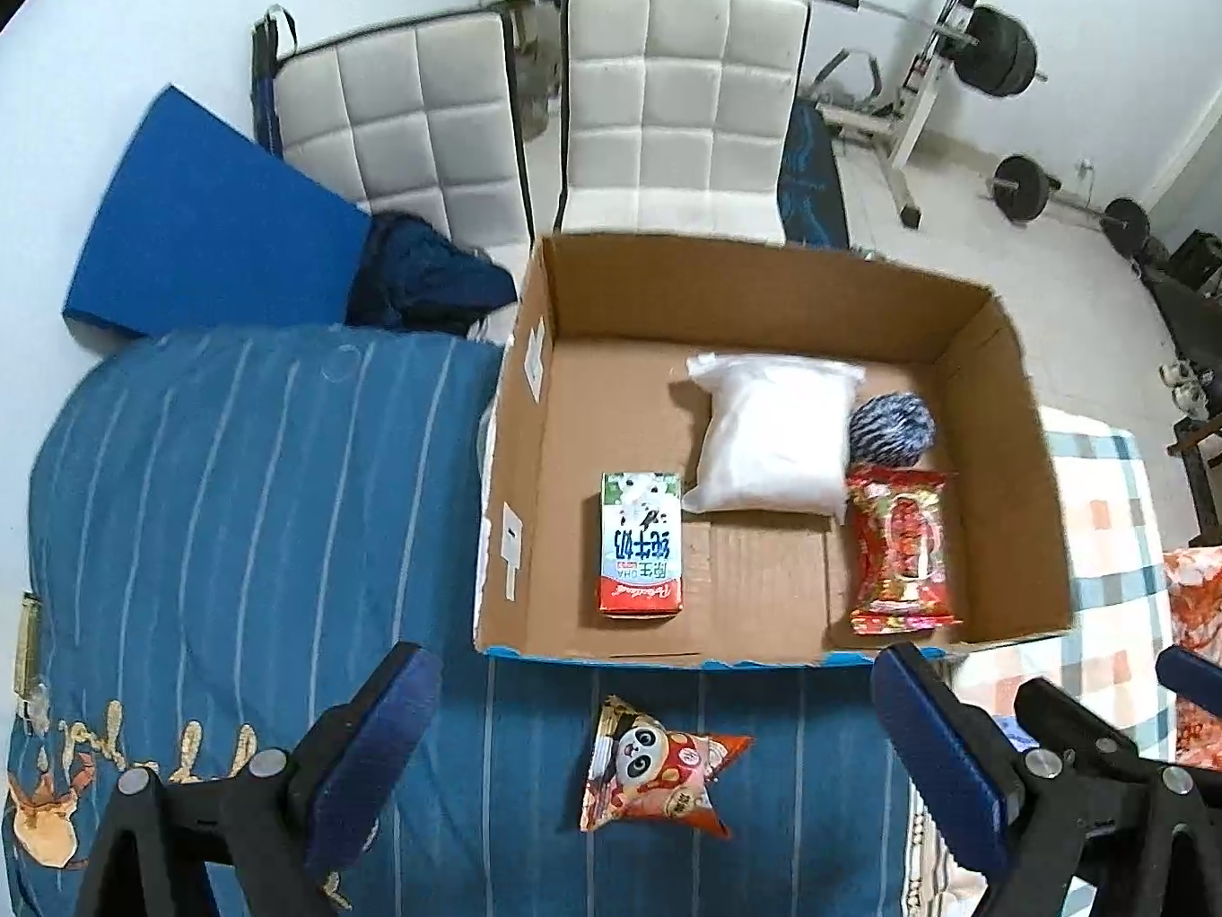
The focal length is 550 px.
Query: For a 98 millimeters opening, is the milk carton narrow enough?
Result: yep
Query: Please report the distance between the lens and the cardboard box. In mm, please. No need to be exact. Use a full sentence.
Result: The cardboard box lies at roughly 315 millimeters from the camera.
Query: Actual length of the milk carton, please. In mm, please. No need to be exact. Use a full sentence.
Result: The longest measurement of the milk carton is around 89 millimeters.
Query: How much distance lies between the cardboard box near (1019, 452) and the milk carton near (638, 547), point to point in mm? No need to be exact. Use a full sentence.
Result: The straight-line distance between the cardboard box and the milk carton is 265 millimeters.
